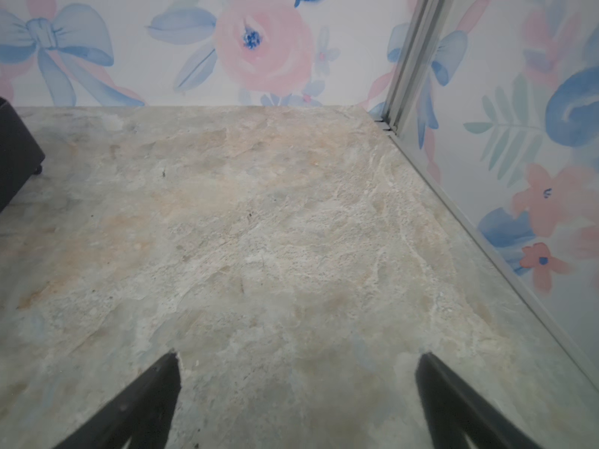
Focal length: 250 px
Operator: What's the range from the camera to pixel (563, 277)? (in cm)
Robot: 25.5 centimeters
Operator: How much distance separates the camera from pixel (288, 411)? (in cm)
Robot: 15.1 centimeters
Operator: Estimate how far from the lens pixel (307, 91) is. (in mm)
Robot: 423 millimeters
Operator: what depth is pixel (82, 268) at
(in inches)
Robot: 7.7 inches
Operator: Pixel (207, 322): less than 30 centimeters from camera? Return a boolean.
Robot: true
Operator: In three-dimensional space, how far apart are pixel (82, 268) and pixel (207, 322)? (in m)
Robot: 0.111 meters
